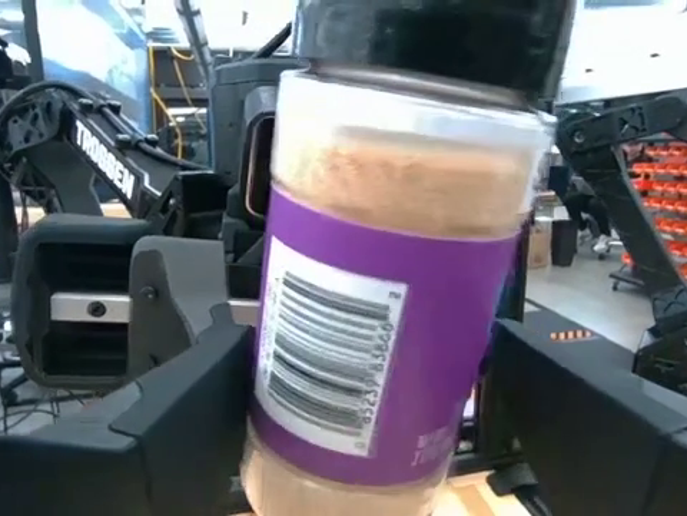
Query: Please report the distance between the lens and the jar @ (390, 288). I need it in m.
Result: The camera is 0.071 m from the jar @ (390, 288).
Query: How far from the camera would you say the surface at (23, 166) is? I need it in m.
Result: About 0.413 m.
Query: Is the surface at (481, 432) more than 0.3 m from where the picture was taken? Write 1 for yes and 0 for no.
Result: 1
